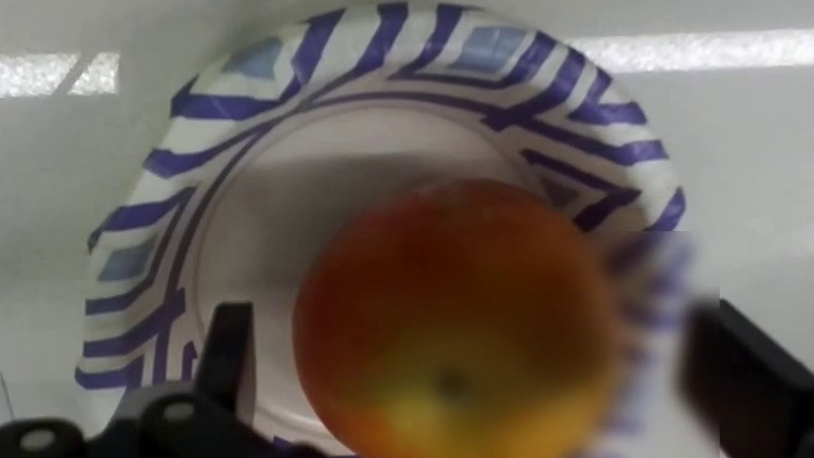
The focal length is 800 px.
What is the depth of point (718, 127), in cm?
22.2
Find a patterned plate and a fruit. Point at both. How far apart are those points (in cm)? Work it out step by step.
Patterned plate: pixel (395, 94), depth ≈ 19.0 cm
Fruit: pixel (452, 322), depth ≈ 16.3 cm
Offset across the image ≈ 5.2 cm
Depth offset = 19.0 - 16.3 = 2.7 cm
Distance = √(offset across the image² + depth offset²) = √(5.2² + 2.7²) = 5.9 cm
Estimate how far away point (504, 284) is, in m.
0.16
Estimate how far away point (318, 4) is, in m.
0.19
